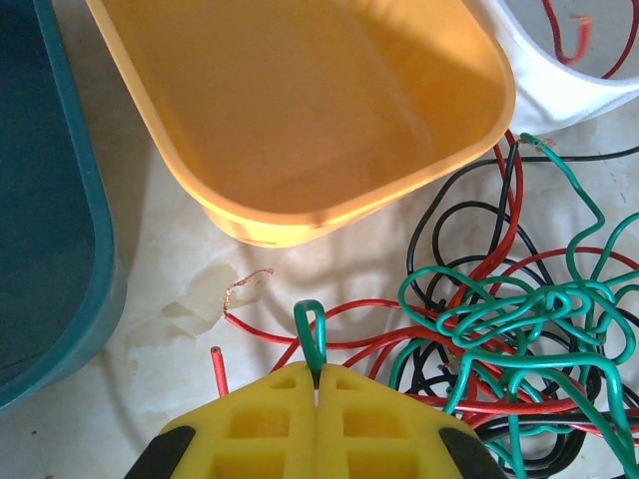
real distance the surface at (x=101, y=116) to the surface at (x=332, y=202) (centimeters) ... 13.3
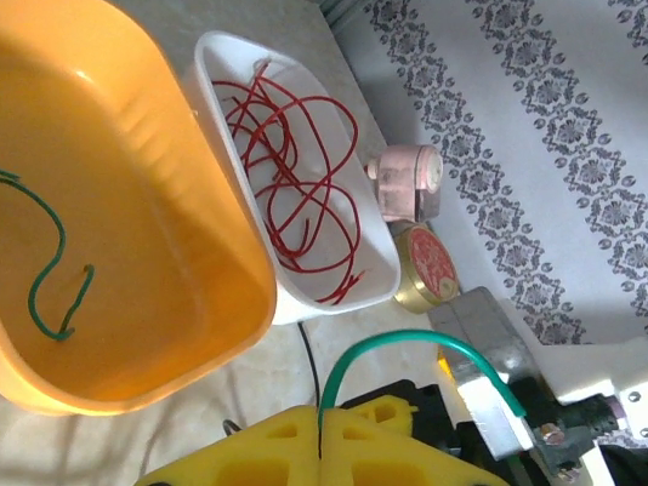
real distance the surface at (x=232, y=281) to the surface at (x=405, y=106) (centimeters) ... 52.6
